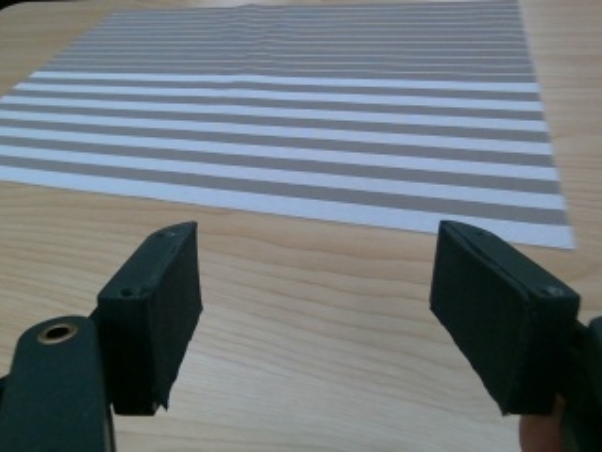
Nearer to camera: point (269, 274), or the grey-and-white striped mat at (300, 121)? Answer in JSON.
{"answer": "point (269, 274)"}
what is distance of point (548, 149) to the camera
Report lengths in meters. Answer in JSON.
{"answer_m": 0.245}
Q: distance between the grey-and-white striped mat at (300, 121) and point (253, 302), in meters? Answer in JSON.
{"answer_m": 0.147}
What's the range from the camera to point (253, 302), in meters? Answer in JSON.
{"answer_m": 0.195}
